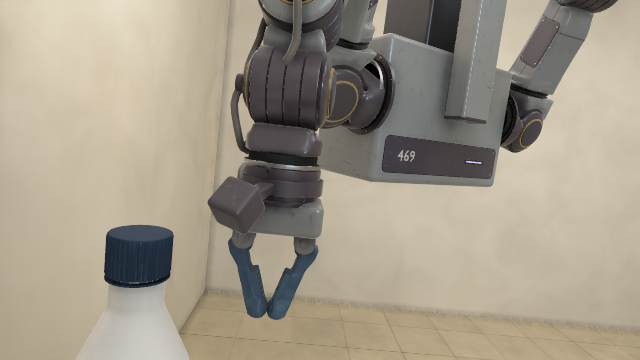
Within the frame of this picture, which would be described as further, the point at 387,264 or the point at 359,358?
the point at 387,264

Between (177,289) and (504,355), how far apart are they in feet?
6.031

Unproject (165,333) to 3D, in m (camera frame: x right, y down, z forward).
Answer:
(-0.107, 0.106, 0.270)

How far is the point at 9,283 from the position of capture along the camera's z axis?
2.444ft

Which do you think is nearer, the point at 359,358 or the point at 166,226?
the point at 166,226

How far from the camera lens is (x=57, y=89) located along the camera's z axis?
32.43 inches

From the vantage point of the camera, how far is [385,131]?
1.795 feet

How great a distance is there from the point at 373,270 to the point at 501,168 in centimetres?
109.2

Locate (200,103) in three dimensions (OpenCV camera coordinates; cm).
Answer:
(-60.5, -38.8, 197.0)

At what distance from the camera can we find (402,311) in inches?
103.95

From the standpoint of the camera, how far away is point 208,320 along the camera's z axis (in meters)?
2.211

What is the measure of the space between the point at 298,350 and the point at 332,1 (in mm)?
2011

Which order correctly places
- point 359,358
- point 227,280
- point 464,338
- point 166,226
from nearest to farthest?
point 166,226 < point 359,358 < point 464,338 < point 227,280

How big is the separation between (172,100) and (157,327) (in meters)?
1.430

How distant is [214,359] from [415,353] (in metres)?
1.062

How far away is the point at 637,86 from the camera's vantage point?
256.8 centimetres

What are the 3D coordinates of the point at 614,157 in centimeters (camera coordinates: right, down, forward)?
(198.2, -15.1, 261.8)

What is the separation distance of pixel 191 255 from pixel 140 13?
133.8 centimetres

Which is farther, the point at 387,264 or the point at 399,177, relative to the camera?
the point at 387,264

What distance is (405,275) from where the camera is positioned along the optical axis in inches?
104.12

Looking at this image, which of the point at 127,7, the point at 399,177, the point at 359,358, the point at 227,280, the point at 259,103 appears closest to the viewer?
the point at 259,103

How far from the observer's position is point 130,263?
0.821 feet

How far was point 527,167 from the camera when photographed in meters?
2.597
